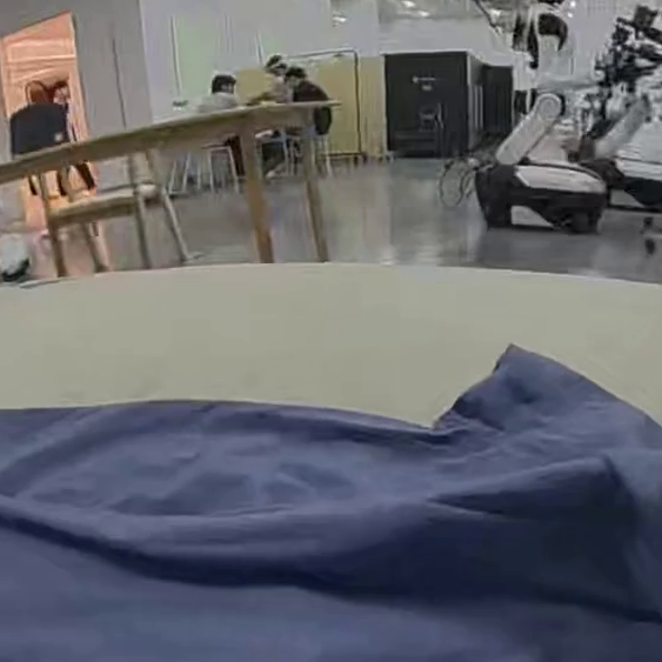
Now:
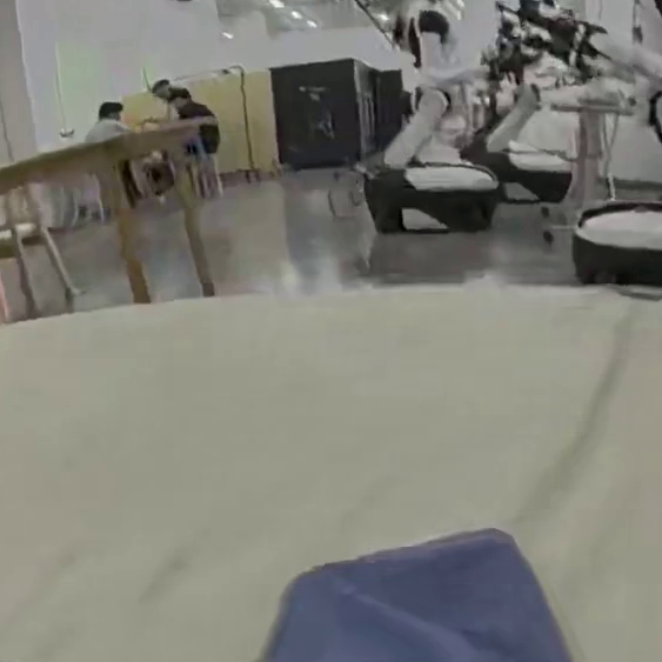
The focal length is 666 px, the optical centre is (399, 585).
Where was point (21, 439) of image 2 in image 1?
[206, 357]
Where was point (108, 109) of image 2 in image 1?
[221, 82]
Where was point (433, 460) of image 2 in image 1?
hidden
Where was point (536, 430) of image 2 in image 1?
[653, 392]
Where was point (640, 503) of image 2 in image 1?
out of view
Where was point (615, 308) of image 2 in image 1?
out of view
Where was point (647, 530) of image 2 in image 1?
out of view
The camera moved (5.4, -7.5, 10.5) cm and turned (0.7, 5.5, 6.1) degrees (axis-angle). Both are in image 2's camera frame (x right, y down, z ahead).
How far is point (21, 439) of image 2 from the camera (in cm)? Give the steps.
In image 1: (206, 357)
Lens distortion: too large to triangulate
Depth by eye ≈ 55.2 cm
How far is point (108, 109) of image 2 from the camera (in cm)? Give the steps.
In image 1: (221, 82)
Lens distortion: too large to triangulate
Depth by eye ≈ 490.4 cm
